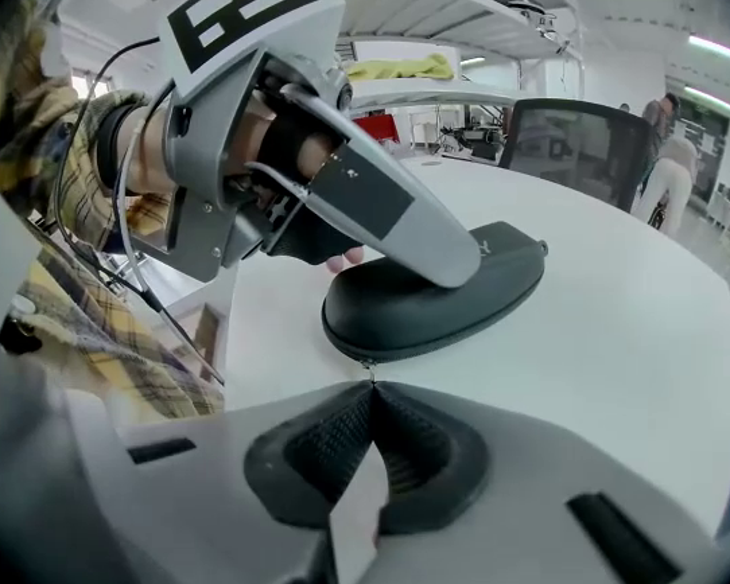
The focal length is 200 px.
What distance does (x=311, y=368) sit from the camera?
0.150 m

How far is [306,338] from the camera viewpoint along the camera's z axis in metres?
0.171

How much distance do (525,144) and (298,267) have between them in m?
0.850

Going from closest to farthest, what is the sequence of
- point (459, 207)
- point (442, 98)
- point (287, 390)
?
point (287, 390) → point (459, 207) → point (442, 98)

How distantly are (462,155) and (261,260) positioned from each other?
1.100 meters

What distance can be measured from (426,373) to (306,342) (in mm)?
99

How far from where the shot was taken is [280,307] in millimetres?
204

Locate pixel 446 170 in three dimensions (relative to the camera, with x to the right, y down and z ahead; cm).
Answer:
(20.8, -31.2, 44.9)

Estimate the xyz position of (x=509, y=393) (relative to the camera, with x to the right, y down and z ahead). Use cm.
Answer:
(9.2, 6.7, 10.7)

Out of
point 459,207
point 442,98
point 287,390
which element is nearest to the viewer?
point 287,390

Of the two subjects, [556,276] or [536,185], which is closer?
[556,276]

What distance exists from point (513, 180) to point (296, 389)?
0.510m

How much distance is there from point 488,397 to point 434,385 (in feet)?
0.118

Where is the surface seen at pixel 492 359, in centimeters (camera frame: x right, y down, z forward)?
(8.9, 4.9, 12.6)

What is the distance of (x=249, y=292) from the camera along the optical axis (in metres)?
0.232

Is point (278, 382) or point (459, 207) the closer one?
point (278, 382)

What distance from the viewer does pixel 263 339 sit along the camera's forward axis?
0.177 m

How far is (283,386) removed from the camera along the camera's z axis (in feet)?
0.465

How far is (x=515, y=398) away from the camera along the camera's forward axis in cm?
10.3

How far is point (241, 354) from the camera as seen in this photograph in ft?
0.556

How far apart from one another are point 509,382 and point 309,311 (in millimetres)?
175

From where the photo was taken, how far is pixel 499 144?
84.2 cm
